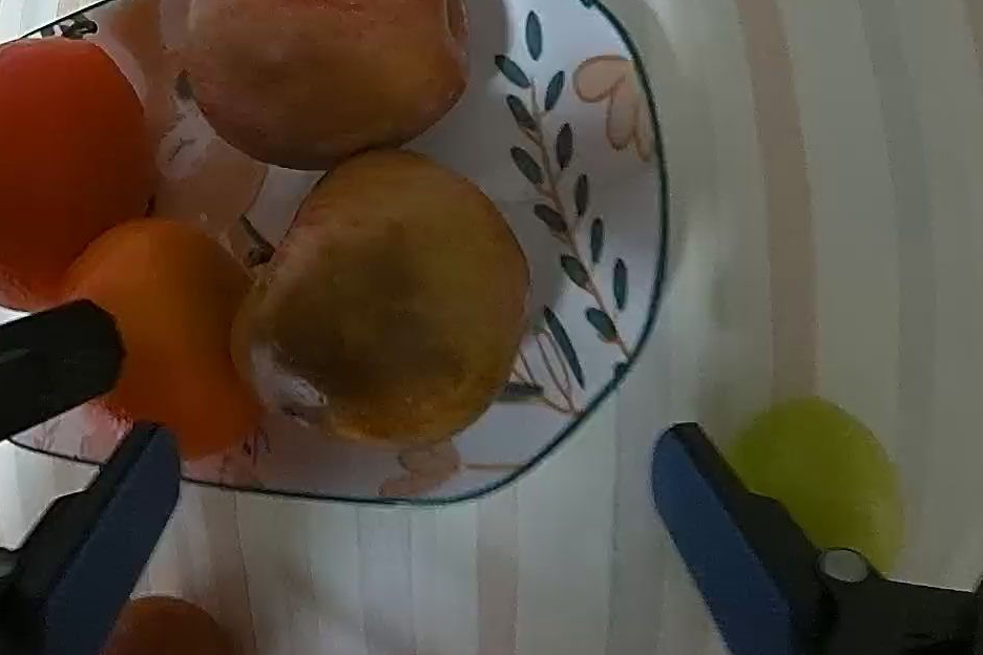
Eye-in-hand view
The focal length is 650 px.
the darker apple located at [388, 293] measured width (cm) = 5.3
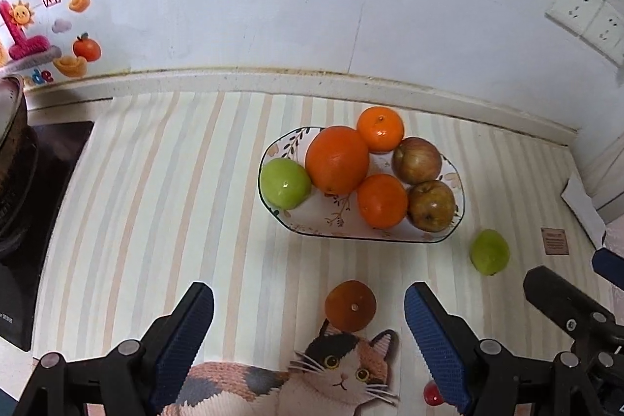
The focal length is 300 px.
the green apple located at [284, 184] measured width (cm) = 5.8
